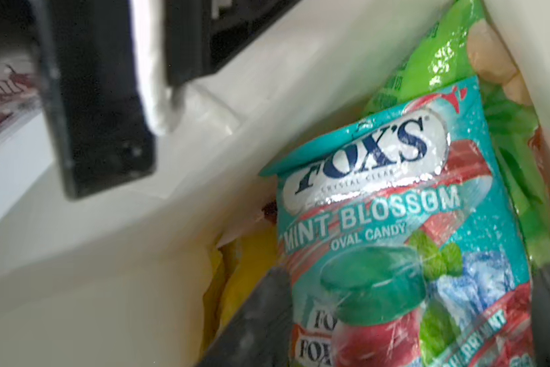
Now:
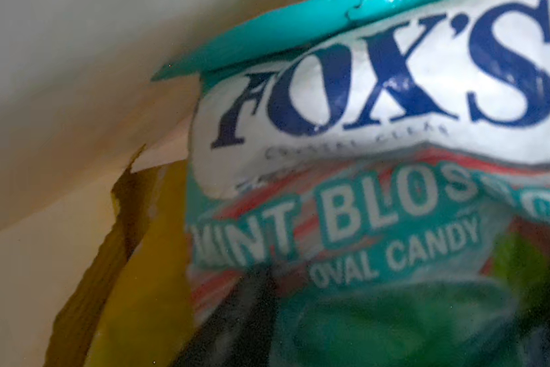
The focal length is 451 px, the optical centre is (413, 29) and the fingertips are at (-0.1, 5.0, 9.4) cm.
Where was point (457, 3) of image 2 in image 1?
[393, 122]
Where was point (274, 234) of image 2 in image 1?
[319, 228]
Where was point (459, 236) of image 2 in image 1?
[396, 229]
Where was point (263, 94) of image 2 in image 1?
[320, 166]
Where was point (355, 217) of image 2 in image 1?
[354, 220]
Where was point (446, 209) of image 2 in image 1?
[391, 219]
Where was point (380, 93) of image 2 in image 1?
[368, 157]
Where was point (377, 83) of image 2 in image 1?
[367, 153]
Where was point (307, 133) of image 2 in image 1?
[340, 176]
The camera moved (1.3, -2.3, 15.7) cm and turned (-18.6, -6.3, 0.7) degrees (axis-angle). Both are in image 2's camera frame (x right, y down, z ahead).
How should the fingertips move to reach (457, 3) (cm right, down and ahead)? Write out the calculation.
In image 1: (393, 122)
Lens distortion: small, but non-square pixels can throw off triangulation
Estimated depth ~ 7.7 cm
Right of the camera = (x - centre x) * depth / focal length = (457 - 413) * 7.7 / 451 = 0.8 cm
Down from the camera = (y - centre y) * depth / focal length = (3 - 29) * 7.7 / 451 = -0.4 cm
From the fingertips = (right, down, depth) - fingertips = (0.8, -0.4, 7.7) - (-0.1, 5.0, 9.4) = (0.9, -5.4, -1.7) cm
Between the fingers? no
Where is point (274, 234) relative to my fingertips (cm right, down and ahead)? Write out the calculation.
In image 1: (319, 228)
Lens distortion: small, but non-square pixels can throw off triangulation
Estimated depth ~ 8.3 cm
Right of the camera ~ -2.6 cm
Down from the camera ~ 3.6 cm
From the fingertips = (right, down, depth) - fingertips = (-2.6, 3.6, 8.3) - (-0.1, 5.0, 9.4) = (-2.5, -1.4, -1.1) cm
Between the fingers? maybe
